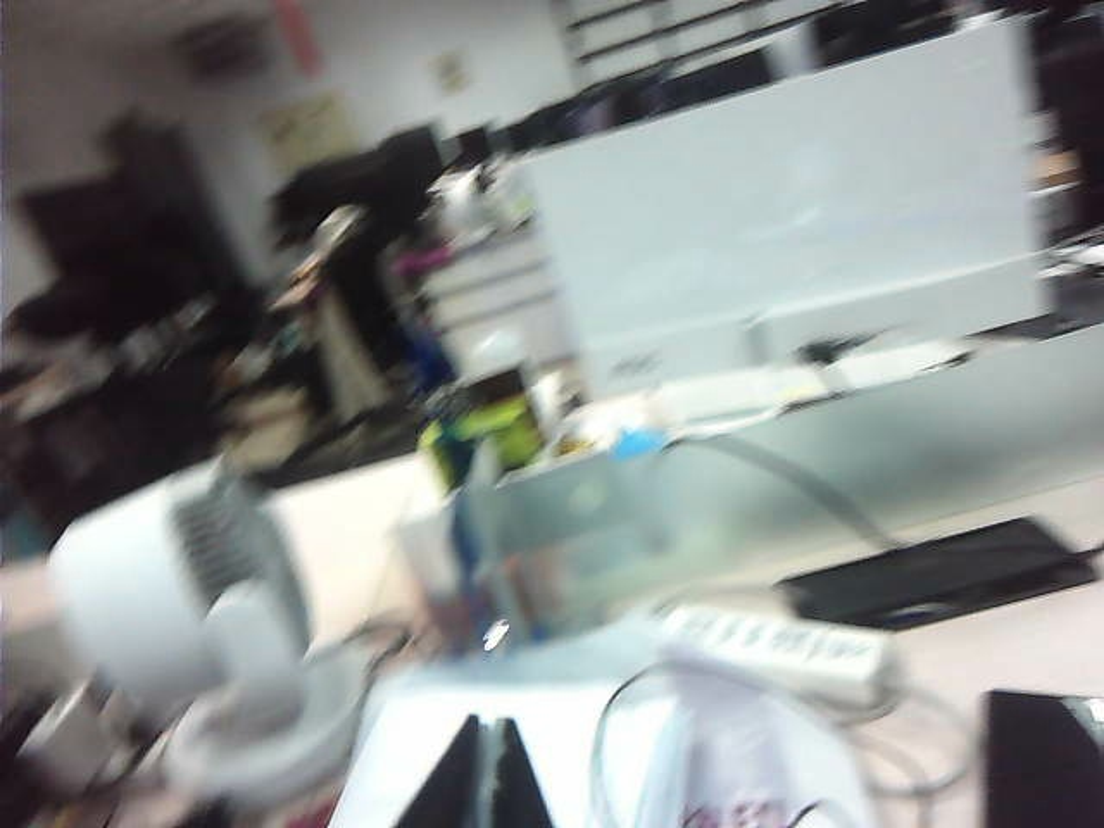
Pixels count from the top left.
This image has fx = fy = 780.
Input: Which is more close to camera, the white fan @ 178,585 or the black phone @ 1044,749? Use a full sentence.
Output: Looking at the white fan @ 178,585 and the black phone @ 1044,749, what sits nearer the lens is the black phone.
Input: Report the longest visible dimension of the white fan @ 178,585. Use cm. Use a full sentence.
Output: The longest measurement of the white fan @ 178,585 is around 30.0 cm.
